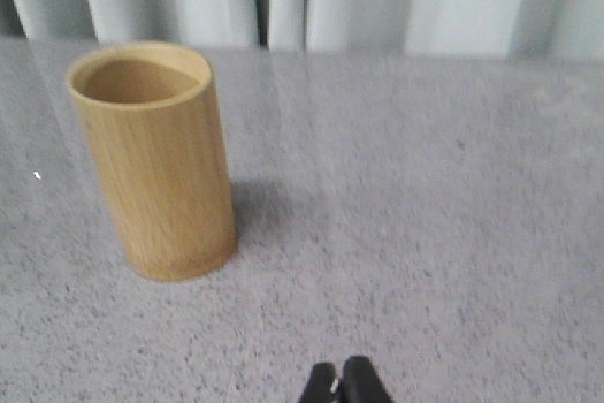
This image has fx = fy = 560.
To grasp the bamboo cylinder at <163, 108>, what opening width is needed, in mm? 74 millimeters
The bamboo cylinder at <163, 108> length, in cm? 15.1 centimeters
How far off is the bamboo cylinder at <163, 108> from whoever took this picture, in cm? 30.5 centimeters
